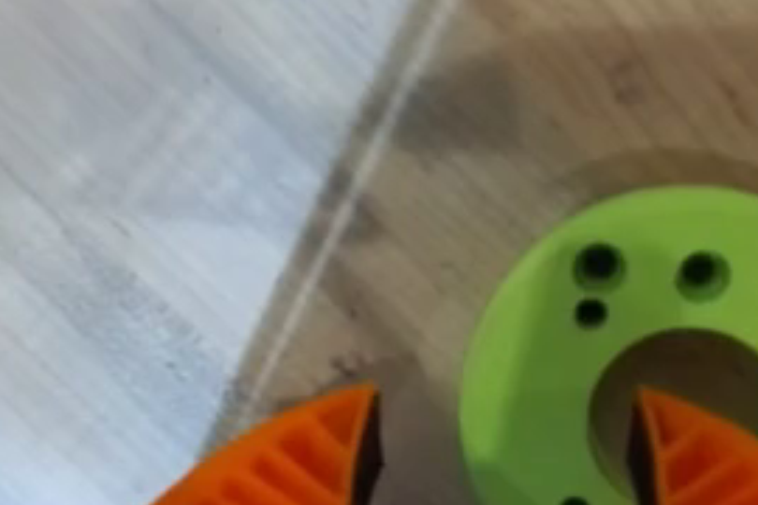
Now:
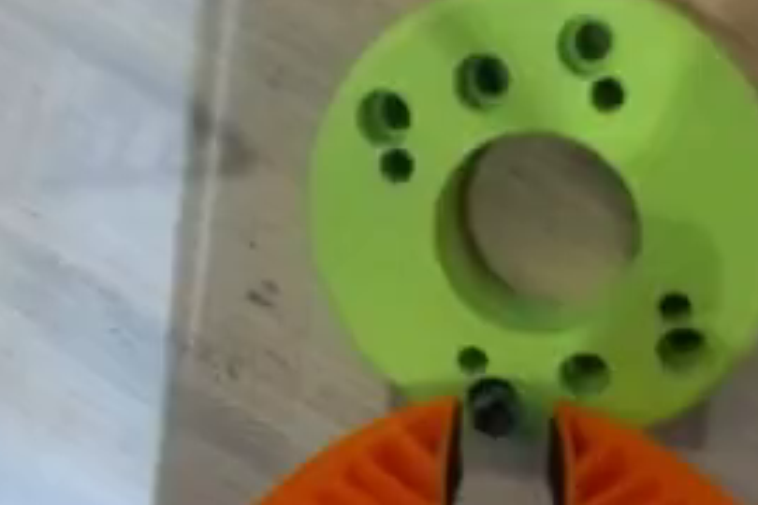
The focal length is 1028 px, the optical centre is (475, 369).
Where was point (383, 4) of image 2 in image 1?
[556, 123]
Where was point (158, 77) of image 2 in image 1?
[309, 132]
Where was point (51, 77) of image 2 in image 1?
[193, 102]
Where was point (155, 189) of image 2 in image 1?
[268, 238]
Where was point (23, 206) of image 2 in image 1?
[115, 219]
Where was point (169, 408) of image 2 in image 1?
[207, 456]
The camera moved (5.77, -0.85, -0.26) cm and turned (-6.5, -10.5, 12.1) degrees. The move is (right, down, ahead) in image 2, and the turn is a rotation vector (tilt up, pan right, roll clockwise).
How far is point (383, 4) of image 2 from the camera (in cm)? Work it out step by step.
Same point in image 1: (556, 123)
Lens distortion: small
Corrected for the turn = (556, 123) rotated by (6.5, 10.5, -12.1) degrees = (685, -46)
Shift in x = 685 − 383 = 302 px
Pixels from centre = 685 − 475 = 210 px
Depth = (focal length × move right − pixels from centre × move ahead) / shift = (1028 × 5.77 − 210 × (-0.26)) / 302 = (5931.56 − (-54.6)) / 302 = 5986.16 / 302 = 19.8 cm
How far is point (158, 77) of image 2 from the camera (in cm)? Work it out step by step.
Same point in image 1: (309, 132)
Lens distortion: small
Corrected for the turn = (309, 132) rotated by (6.5, 10.5, -12.1) degrees = (437, 32)
Shift in x = 437 − 158 = 279 px
Pixels from centre = 437 − 475 = -38 px
Depth = (focal length × move right − pixels from centre × move ahead) / shift = (1028 × 5.77 − (-38) × (-0.26)) / 279 = (5931.56 − 9.88) / 279 = 5921.68 / 279 = 21.2 cm
